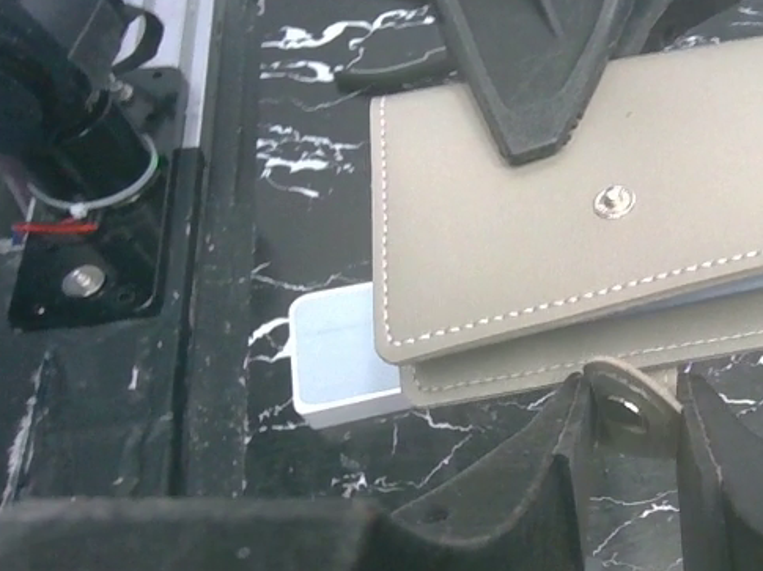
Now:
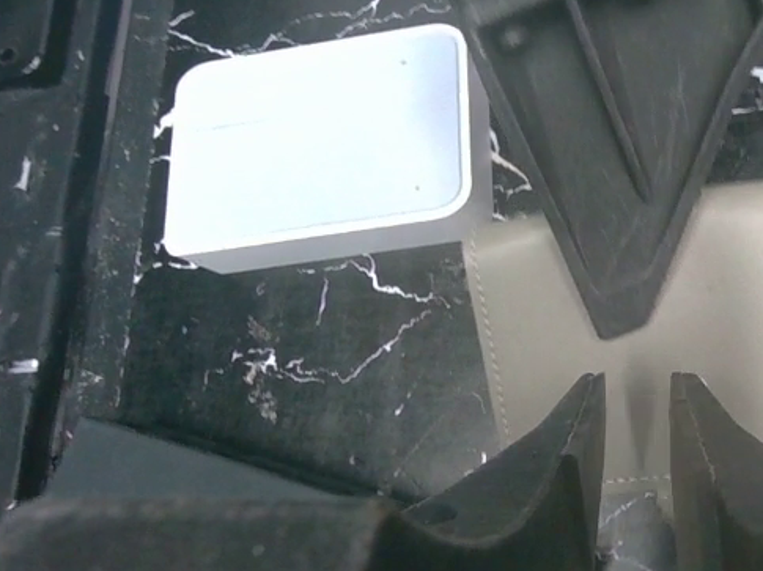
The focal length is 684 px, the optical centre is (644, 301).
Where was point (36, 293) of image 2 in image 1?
[155, 461]
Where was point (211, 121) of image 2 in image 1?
[316, 328]
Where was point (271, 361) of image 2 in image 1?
[362, 481]
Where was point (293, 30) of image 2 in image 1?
[348, 272]
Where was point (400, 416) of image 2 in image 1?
hidden
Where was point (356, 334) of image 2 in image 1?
[422, 456]
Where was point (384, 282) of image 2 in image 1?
[437, 421]
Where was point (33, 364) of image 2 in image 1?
hidden
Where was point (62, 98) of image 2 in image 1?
[163, 324]
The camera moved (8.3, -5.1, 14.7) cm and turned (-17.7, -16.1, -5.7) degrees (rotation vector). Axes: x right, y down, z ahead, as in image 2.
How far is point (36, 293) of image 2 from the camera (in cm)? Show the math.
Same point in image 1: (155, 461)
Lens distortion: too large to triangulate
Depth by eye ≈ 24.8 cm
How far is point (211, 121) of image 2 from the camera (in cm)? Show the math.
Same point in image 1: (316, 328)
Lens distortion: small
Without the rotation = (316, 328) rotated by (17.7, 16.1, 5.7) degrees = (531, 96)
Disparity in x = 531 - 211 = 320 px
Pixels from centre = 531 - 644 = -113 px
Depth = (focal length * move right - pixels from centre * move ahead) / disparity = (684 * 8.3 - (-113) * 14.7) / 320 = (5677.2 - (-1661.1)) / 320 = 7338.3 / 320 = 22.9 cm
